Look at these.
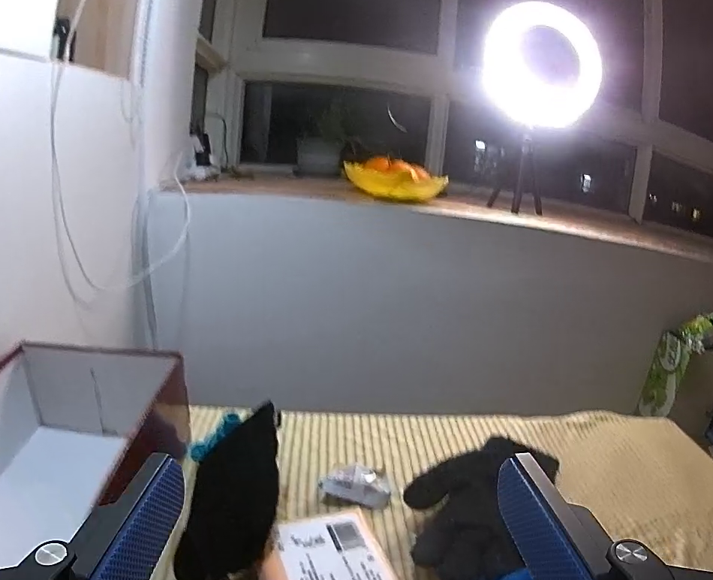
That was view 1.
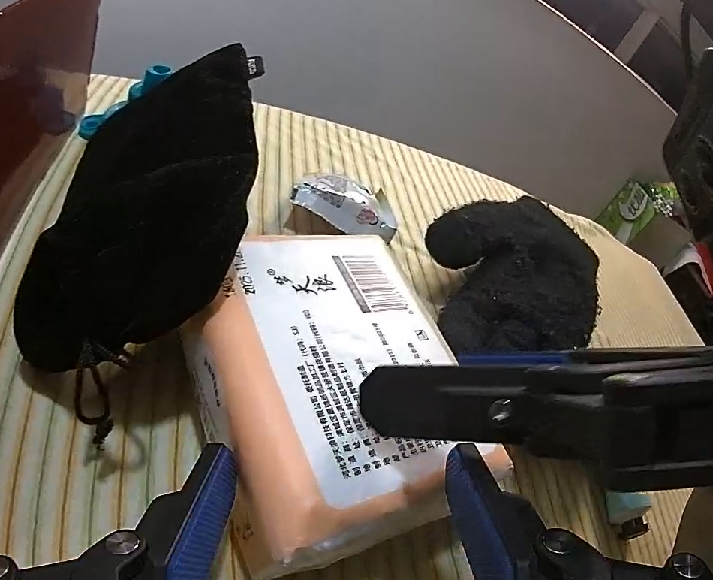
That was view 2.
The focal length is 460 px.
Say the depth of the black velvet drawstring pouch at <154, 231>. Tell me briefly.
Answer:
About 4.9 inches from the camera.
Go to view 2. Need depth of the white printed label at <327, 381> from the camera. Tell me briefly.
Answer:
Somewhere near 5.3 inches.
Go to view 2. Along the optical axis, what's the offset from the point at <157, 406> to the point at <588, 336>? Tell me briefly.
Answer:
4.3 inches more distance.
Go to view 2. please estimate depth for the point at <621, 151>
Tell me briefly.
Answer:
32.9 inches.
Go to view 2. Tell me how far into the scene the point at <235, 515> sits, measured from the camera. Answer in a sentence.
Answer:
The depth is 4.7 inches.
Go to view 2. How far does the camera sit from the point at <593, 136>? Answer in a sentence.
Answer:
Its depth is about 31.5 inches.
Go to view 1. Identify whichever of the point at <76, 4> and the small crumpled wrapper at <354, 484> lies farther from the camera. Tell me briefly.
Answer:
the point at <76, 4>
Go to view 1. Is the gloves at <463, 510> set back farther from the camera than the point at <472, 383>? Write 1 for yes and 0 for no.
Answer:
0
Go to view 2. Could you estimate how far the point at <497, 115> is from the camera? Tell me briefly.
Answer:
Around 29.4 inches.
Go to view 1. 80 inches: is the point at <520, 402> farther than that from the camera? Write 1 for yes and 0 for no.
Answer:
0
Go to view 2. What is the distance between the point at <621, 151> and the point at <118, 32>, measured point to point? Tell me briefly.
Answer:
36.9 inches or so.
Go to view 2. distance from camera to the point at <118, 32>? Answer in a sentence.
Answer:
It's about 20.6 inches away.
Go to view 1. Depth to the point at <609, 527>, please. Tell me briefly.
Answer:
Estimated at 13.5 inches.
